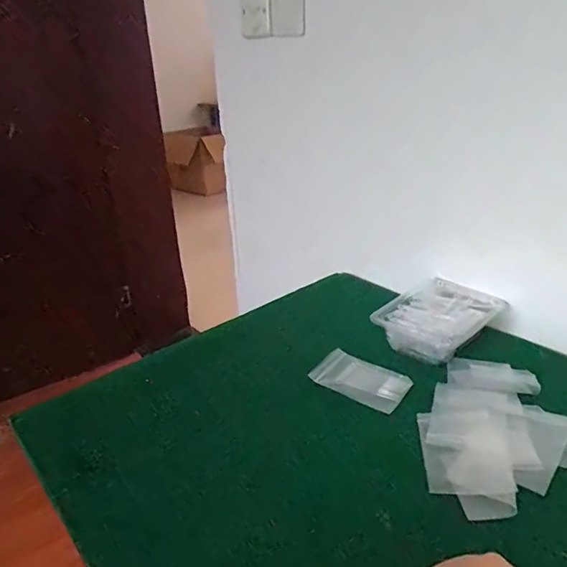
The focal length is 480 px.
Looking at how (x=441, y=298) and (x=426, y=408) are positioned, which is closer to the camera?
(x=426, y=408)

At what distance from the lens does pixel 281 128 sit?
103.1 cm

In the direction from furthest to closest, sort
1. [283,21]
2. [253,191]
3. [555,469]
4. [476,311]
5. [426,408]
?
[253,191], [283,21], [476,311], [426,408], [555,469]

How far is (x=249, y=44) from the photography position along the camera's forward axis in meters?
0.918

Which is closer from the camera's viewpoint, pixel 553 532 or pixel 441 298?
pixel 553 532

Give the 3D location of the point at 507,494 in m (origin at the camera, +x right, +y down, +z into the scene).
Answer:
(0.215, 0.203, 0.464)

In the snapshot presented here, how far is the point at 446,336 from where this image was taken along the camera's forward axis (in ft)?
2.122

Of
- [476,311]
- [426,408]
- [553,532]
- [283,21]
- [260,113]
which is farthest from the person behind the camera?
[260,113]

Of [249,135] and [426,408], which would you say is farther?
[249,135]

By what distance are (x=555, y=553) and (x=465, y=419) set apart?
0.163 meters

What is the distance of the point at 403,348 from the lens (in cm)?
67.5

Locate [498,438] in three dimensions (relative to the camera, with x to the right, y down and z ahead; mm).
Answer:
(234, 169, 524)

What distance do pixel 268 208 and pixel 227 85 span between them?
0.940 feet

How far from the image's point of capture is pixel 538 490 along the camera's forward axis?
468 mm

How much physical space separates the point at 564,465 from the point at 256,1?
0.850 metres

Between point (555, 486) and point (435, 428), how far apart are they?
0.126 meters

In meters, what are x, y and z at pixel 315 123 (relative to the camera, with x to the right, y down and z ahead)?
(0.067, -0.339, 1.018)

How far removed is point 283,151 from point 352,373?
0.586 meters

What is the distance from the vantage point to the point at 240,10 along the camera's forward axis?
2.860ft

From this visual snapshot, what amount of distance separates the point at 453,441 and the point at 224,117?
794mm

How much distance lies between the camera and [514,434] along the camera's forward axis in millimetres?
528

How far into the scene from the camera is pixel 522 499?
458mm

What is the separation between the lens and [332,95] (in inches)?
37.40
